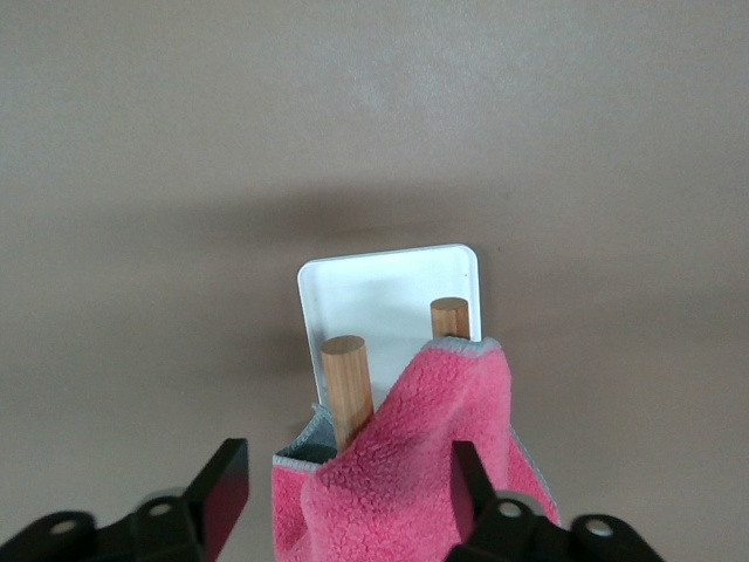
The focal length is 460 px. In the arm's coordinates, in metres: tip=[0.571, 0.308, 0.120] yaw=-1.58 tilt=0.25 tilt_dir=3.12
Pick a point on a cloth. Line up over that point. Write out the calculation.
Cloth: at (411, 485)
Spot straight below the gripper: (349, 457)
Gap right in the image ≈ 0.022 m
Gap up in the image ≈ -0.003 m
Image right, in the arm's axes = (cos(yaw), sin(yaw)) = (cos(-1.58), sin(-1.58)) = (-0.009, -1.000)
Image up, in the arm's axes = (-sin(yaw), cos(yaw)) = (1.000, -0.009)
Move = gap right * image right + gap up * image up = 0.022 * (-0.009, -1.000) + (-0.003) * (1.000, -0.009) = (-0.003, -0.022) m
Goal = tip + move = (0.571, 0.308) + (-0.003, -0.022) = (0.568, 0.286) m
Length of the move = sqrt((-0.003)^2 + (-0.022)^2) = 0.022 m
Lined up before moving (within 0.02 m)? 0.022 >= 0.02, so no
